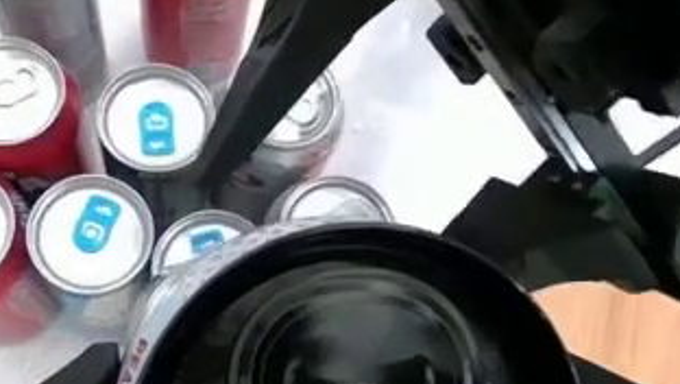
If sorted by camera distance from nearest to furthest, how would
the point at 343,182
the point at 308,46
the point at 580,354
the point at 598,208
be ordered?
the point at 308,46
the point at 598,208
the point at 343,182
the point at 580,354

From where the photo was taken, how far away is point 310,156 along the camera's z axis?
0.33 meters

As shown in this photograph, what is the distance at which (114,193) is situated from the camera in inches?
11.45

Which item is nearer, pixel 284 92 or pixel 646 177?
pixel 284 92

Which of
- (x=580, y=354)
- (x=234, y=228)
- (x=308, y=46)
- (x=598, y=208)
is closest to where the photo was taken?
(x=308, y=46)

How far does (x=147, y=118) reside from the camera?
0.31 metres

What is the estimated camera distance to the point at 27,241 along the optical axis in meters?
0.27

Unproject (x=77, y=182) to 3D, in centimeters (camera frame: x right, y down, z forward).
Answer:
(-11.1, -0.5, 28.8)

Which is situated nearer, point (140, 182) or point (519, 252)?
point (519, 252)

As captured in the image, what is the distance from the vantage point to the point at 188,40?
1.331 ft

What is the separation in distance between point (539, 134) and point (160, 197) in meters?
0.17

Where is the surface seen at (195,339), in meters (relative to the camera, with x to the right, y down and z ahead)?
(-0.018, 0.018, 0.086)

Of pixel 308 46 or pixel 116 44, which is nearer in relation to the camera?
pixel 308 46

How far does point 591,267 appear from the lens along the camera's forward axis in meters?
0.20

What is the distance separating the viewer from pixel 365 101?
0.49 metres

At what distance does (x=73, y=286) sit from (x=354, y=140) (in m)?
0.25

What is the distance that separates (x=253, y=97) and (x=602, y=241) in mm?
101

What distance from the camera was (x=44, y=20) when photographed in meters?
0.34

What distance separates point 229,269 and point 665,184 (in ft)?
0.52

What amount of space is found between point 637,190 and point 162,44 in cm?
29.5

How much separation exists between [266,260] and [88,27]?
326 millimetres

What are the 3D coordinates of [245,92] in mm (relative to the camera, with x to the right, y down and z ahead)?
(-25, -25, 180)

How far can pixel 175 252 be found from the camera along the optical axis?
28.9cm
